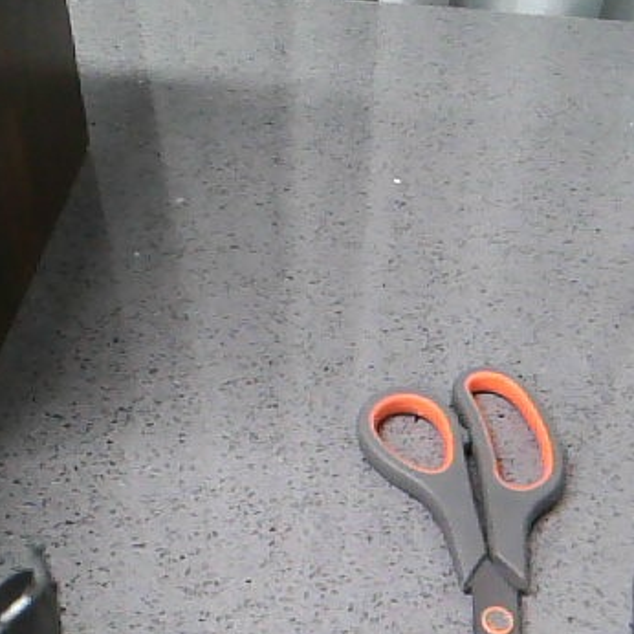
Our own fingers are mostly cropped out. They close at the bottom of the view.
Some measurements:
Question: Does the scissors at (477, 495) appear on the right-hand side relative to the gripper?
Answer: yes

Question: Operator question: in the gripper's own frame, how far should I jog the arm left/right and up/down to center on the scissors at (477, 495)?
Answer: right 2 in, down 3 in

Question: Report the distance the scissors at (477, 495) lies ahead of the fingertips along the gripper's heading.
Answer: roughly 8 in

